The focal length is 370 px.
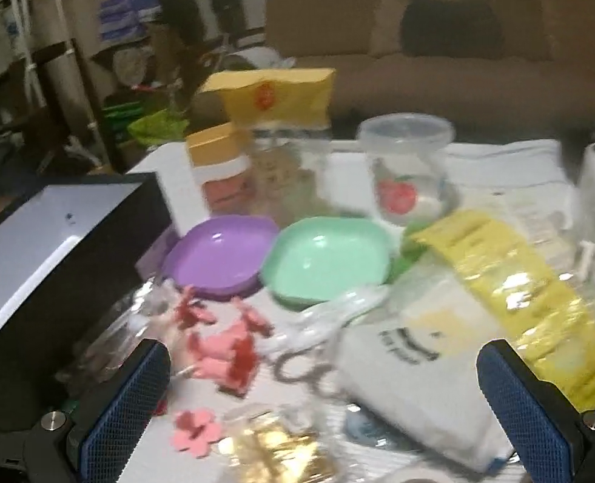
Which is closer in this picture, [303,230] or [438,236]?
[438,236]

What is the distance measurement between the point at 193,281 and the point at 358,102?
814 mm

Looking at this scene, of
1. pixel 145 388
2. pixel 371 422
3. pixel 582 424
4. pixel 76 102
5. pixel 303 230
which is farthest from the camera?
pixel 76 102

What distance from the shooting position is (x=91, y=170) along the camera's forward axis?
4.301 ft

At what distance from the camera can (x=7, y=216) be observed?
44.1 centimetres

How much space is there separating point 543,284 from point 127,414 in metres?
0.26

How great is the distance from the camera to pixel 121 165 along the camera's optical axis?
1567 millimetres

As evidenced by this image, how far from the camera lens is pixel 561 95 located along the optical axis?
2.603 feet

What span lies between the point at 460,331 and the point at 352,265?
172 mm

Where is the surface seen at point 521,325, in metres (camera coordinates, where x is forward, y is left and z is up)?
(0.216, -0.151, -0.059)

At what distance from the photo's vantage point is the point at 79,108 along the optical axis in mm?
1499

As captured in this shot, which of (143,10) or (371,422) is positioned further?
(143,10)

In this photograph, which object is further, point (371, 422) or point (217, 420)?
point (217, 420)

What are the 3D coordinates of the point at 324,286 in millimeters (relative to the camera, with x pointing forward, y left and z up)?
(374, -27, -46)

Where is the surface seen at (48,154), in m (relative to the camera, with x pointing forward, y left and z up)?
(0.961, 0.788, 0.264)

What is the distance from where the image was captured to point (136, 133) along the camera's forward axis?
4.873ft

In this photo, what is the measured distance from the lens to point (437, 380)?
0.20 meters

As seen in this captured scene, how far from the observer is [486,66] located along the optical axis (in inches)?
39.48

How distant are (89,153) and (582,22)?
199.9 centimetres

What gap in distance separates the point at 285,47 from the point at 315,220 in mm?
1395

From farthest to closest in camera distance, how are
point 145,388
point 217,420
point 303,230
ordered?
point 303,230 > point 217,420 > point 145,388

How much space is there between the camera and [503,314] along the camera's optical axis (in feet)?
0.74

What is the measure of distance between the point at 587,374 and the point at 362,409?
16.8cm
